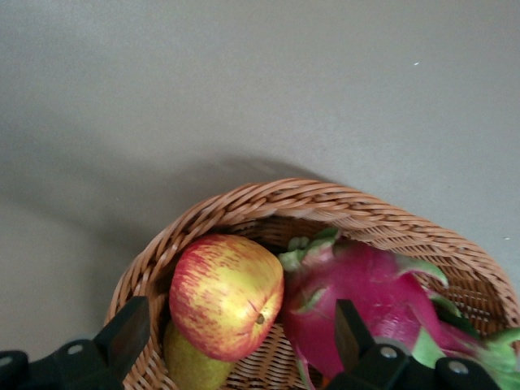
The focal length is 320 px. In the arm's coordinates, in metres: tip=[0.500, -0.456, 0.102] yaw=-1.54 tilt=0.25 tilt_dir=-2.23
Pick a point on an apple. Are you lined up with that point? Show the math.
Apple: pixel (227, 296)
Where the gripper would land: (240, 308)
Offset right in the picture ≈ -0.007 m
Offset up in the picture ≈ 0.006 m
Picture right, in the arm's axes = (cos(yaw), sin(yaw)) = (cos(-1.54), sin(-1.54)) = (0.031, -1.000)
Picture up, in the arm's axes = (-sin(yaw), cos(yaw)) = (1.000, 0.031)
Move = offset right * picture right + offset up * picture up = -0.007 * (0.031, -1.000) + 0.006 * (1.000, 0.031) = (0.006, 0.007) m
Goal = tip + move = (0.500, -0.456) + (0.006, 0.007) = (0.506, -0.449) m
Length of the move = sqrt(0.006^2 + 0.007^2) = 0.009 m
Lined up (within 0.02 m)? 0.009 < 0.02, so yes
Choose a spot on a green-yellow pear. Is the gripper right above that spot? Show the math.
Green-yellow pear: pixel (191, 370)
Where the gripper would land: (240, 308)
Offset right in the picture ≈ -0.033 m
Offset up in the picture ≈ -0.070 m
Picture right, in the arm's axes = (cos(yaw), sin(yaw)) = (cos(-1.54), sin(-1.54)) = (0.031, -1.000)
Picture up, in the arm's axes = (-sin(yaw), cos(yaw)) = (1.000, 0.031)
Move = offset right * picture right + offset up * picture up = -0.033 * (0.031, -1.000) + (-0.070) * (1.000, 0.031) = (-0.071, 0.031) m
Goal = tip + move = (0.500, -0.456) + (-0.071, 0.031) = (0.429, -0.425) m
Length of the move = sqrt((-0.071)^2 + 0.031^2) = 0.077 m
Lined up (within 0.02 m)? 0.077 >= 0.02, so no
